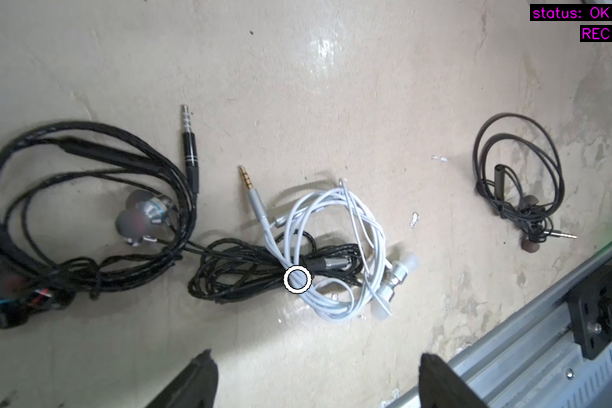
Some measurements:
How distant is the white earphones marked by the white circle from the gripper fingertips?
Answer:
about 1.7 inches
